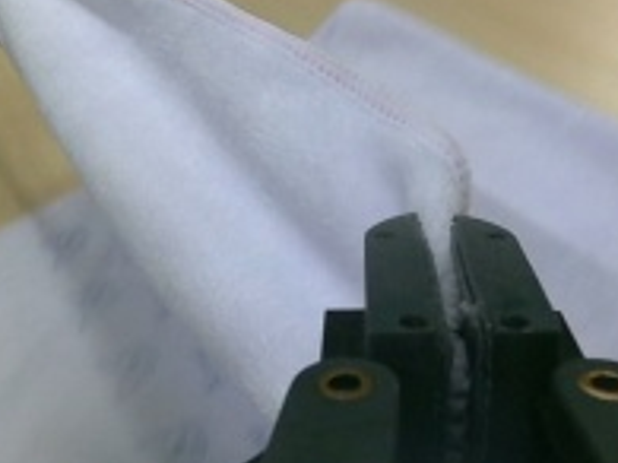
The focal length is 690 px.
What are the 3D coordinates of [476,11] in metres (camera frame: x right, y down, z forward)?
(0.119, -0.156, 0.477)

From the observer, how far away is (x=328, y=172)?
5.86 inches

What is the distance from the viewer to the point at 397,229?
105 mm

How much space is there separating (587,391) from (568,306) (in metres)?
0.235

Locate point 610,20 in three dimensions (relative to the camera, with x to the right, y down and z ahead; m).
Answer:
(0.196, -0.138, 0.432)

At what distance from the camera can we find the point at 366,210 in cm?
14.1

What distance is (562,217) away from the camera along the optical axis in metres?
0.322

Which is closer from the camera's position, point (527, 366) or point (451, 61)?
point (527, 366)

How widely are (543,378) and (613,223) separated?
265mm

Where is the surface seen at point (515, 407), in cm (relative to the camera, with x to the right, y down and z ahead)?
(2.3, 2.0, 7.5)

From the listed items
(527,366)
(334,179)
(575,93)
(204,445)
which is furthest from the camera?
(575,93)

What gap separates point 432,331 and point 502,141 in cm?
31.6

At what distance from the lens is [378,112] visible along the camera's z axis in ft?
0.469

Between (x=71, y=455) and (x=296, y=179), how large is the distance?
7.84 inches

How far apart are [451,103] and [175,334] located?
0.208 metres

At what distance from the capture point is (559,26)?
439mm

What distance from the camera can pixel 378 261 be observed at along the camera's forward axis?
0.093 metres

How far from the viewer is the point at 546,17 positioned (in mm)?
450

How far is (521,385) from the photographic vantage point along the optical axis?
75mm

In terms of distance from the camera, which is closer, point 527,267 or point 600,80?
point 527,267

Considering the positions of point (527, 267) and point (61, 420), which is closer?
point (527, 267)

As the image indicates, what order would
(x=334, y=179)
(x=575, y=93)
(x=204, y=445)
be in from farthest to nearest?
(x=575, y=93) > (x=204, y=445) > (x=334, y=179)

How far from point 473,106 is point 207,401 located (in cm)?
22.6
